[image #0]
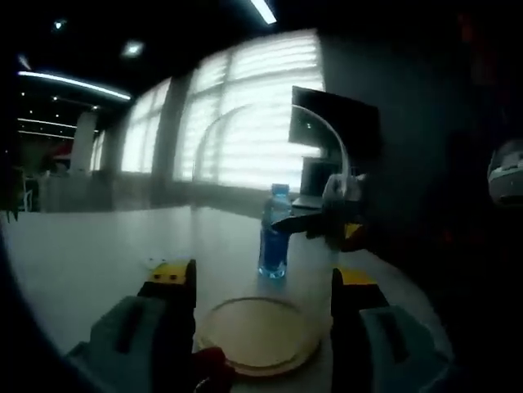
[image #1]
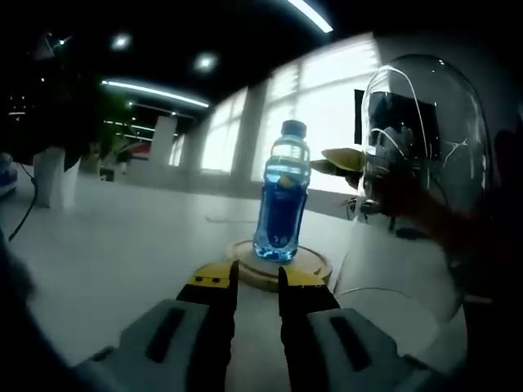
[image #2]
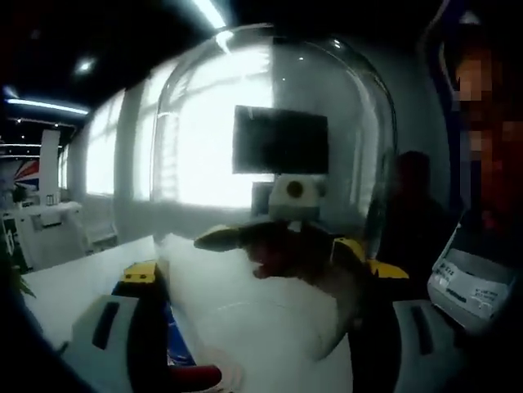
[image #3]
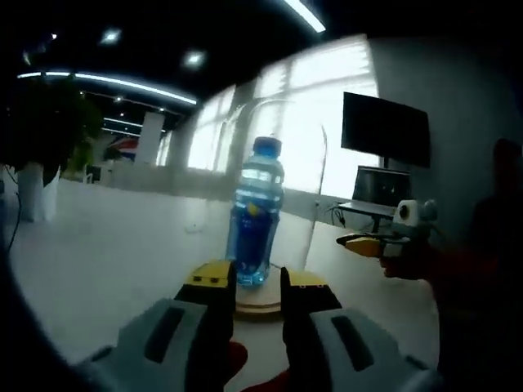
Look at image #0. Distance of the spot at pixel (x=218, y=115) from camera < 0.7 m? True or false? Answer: false
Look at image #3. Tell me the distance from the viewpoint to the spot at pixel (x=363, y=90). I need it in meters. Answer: Approximately 1.22 m.
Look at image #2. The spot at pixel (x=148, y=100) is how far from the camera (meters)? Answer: Its depth is about 1.68 m.
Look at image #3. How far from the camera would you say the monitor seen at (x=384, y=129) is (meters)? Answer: That's 0.81 m.
